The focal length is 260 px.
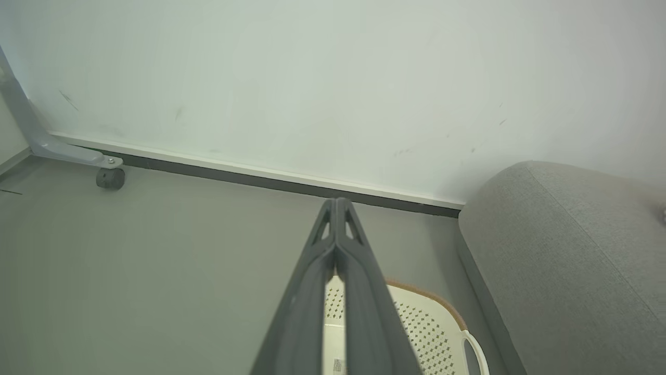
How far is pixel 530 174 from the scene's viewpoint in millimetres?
529

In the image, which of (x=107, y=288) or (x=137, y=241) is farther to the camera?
(x=137, y=241)

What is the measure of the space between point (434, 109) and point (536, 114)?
10.56 inches

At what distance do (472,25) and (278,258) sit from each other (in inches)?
26.02

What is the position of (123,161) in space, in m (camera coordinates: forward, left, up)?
(0.681, 0.596, 0.107)

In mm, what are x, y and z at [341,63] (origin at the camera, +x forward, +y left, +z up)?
(544, -13, 297)

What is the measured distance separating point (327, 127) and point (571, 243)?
0.545 metres

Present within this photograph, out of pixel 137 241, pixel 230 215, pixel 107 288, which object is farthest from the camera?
pixel 230 215

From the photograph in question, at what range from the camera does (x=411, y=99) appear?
59.7 centimetres

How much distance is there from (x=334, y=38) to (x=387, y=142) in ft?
0.921

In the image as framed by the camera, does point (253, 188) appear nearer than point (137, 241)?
No

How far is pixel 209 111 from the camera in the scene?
60.9cm

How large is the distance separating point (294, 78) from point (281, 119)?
0.105 m

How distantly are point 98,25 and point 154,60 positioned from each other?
12.1 centimetres

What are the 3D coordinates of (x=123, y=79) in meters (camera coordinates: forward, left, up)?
(0.552, 0.489, 0.276)

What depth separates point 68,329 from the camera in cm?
40.7

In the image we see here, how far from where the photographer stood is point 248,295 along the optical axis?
0.529 meters

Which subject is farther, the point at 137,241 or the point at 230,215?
the point at 230,215

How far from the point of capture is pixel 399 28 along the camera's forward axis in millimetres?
503

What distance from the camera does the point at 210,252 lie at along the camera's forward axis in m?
0.579

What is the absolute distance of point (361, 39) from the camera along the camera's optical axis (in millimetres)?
515

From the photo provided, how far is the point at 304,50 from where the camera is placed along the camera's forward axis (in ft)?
1.731

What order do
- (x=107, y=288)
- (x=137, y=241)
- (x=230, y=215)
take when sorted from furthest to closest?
(x=230, y=215), (x=137, y=241), (x=107, y=288)
